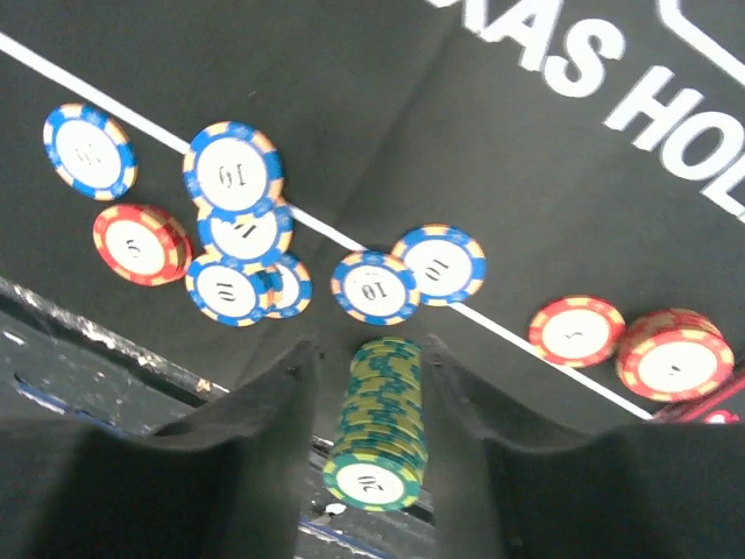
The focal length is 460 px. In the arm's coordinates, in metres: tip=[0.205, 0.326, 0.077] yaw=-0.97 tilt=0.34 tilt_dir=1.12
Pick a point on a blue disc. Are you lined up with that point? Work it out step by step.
Blue disc: pixel (89, 150)
Going straight down, the gripper lands at: (393, 260)
Offset right in the image ≈ -0.130 m
Offset up in the image ≈ 0.042 m
Image right, in the arm's axes = (cos(yaw), sin(yaw)) = (cos(-0.97), sin(-0.97)) = (0.565, -0.825)
Image up, in the arm's axes = (-sin(yaw), cos(yaw)) = (0.825, 0.565)
Move = offset right · image right + offset up · image up = -0.130 · (0.565, -0.825) + 0.042 · (0.825, 0.565) = (-0.039, 0.131) m
Target = tip + move = (0.205, 0.326) + (-0.039, 0.131) = (0.166, 0.457) m
Length of the move = √((-0.039)² + 0.131²) = 0.137 m
Lined up (within 0.02 m)? 0.137 ≥ 0.02, so no
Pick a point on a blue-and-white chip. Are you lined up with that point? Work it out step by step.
Blue-and-white chip: pixel (234, 175)
Going straight down, the gripper lands at: (393, 260)
Offset right in the image ≈ -0.064 m
Offset up in the image ≈ 0.035 m
Image right, in the arm's axes = (cos(yaw), sin(yaw)) = (cos(-0.97), sin(-0.97)) = (0.565, -0.825)
Image up, in the arm's axes = (-sin(yaw), cos(yaw)) = (0.825, 0.565)
Move = offset right · image right + offset up · image up = -0.064 · (0.565, -0.825) + 0.035 · (0.825, 0.565) = (-0.007, 0.073) m
Target = tip + move = (0.205, 0.326) + (-0.007, 0.073) = (0.198, 0.399) m
Length of the move = √((-0.007)² + 0.073²) = 0.073 m
Lined up (within 0.02 m)? 0.073 ≥ 0.02, so no
